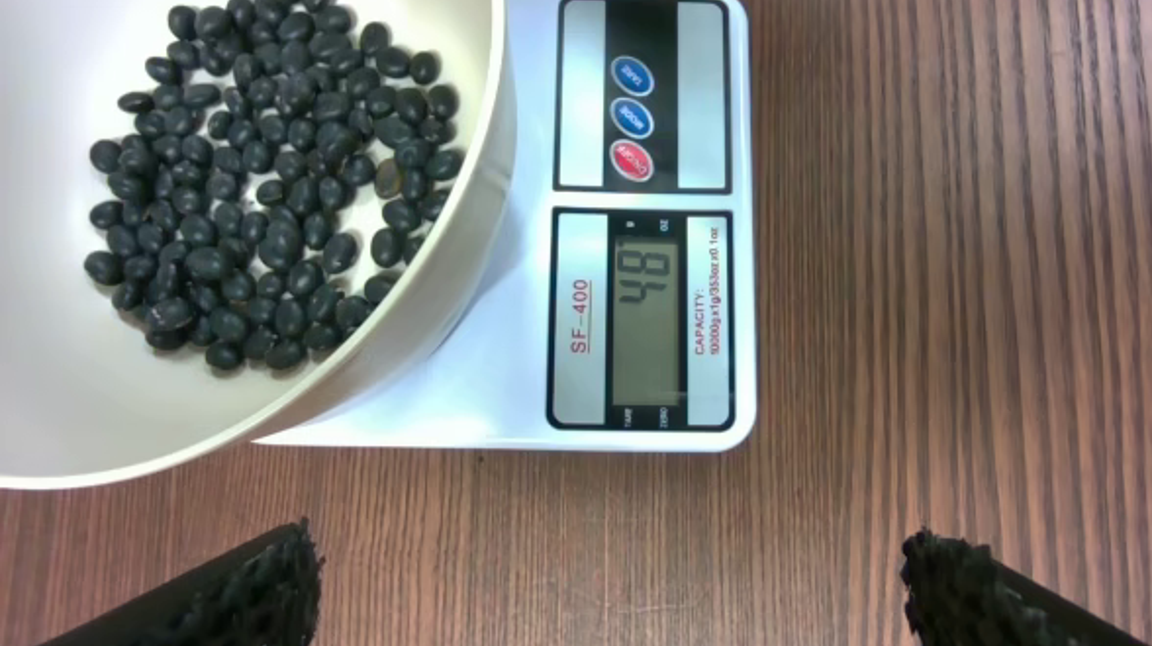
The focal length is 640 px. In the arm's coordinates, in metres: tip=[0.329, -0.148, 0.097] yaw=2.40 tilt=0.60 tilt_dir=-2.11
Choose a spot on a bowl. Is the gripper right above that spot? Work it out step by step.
Bowl: pixel (114, 410)
Going straight down, the gripper lands at: (671, 492)
Offset right in the picture ≈ -0.137 m
Offset up in the picture ≈ 0.024 m
Picture right, in the arm's axes = (cos(yaw), sin(yaw)) = (cos(2.40), sin(2.40)) = (-0.737, 0.675)
Picture up, in the arm's axes = (-sin(yaw), cos(yaw)) = (-0.675, -0.737)
Move = offset right × picture right + offset up × picture up = -0.137 × (-0.737, 0.675) + 0.024 × (-0.675, -0.737) = (0.085, -0.110) m
New position = tip + move = (0.329, -0.148) + (0.085, -0.110) = (0.414, -0.258) m
Distance to move = √(0.085² + (-0.110)²) = 0.139 m
Lined up (within 0.02 m)? 0.139 ≥ 0.02, so no
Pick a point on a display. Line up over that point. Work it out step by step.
Display: pixel (647, 257)
Going straight down, the gripper lands at: (671, 492)
Offset right in the picture ≈ -0.007 m
Offset up in the picture ≈ 0.072 m
Picture right, in the arm's axes = (cos(yaw), sin(yaw)) = (cos(2.40), sin(2.40)) = (-0.737, 0.675)
Picture up, in the arm's axes = (-sin(yaw), cos(yaw)) = (-0.675, -0.737)
Move = offset right × picture right + offset up × picture up = -0.007 × (-0.737, 0.675) + 0.072 × (-0.675, -0.737) = (-0.043, -0.058) m
New position = tip + move = (0.329, -0.148) + (-0.043, -0.058) = (0.286, -0.206) m
Distance to move = √((-0.043)² + (-0.058)²) = 0.072 m
Lined up already (within 0.02 m)? 0.072 ≥ 0.02, so no
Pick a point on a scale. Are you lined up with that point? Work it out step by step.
Scale: pixel (594, 359)
Going straight down, the gripper lands at: (671, 492)
Offset right in the picture ≈ -0.022 m
Offset up in the picture ≈ 0.041 m
Picture right, in the arm's axes = (cos(yaw), sin(yaw)) = (cos(2.40), sin(2.40)) = (-0.737, 0.675)
Picture up, in the arm's axes = (-sin(yaw), cos(yaw)) = (-0.675, -0.737)
Move = offset right × picture right + offset up × picture up = -0.022 × (-0.737, 0.675) + 0.041 × (-0.675, -0.737) = (-0.011, -0.045) m
New position = tip + move = (0.329, -0.148) + (-0.011, -0.045) = (0.318, -0.193) m
Distance to move = √((-0.011)² + (-0.045)²) = 0.046 m
Lined up (within 0.02 m)? 0.046 ≥ 0.02, so no
